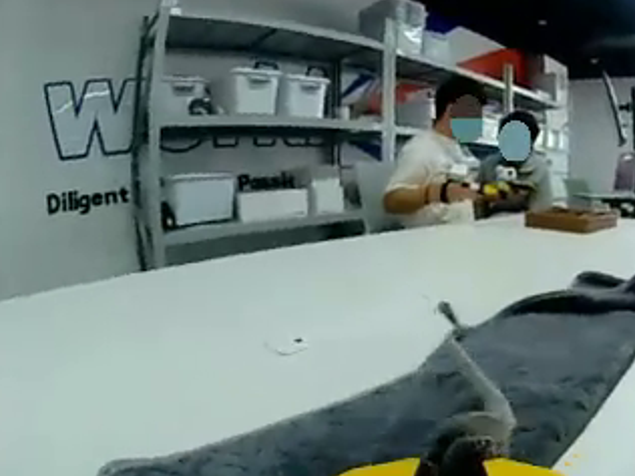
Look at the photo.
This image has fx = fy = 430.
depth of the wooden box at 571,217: 49.1 inches
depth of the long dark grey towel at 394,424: 11.0 inches
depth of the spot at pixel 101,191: 91.4 inches
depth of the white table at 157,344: 19.4 inches
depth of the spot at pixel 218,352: 18.1 inches
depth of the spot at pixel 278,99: 90.9 inches
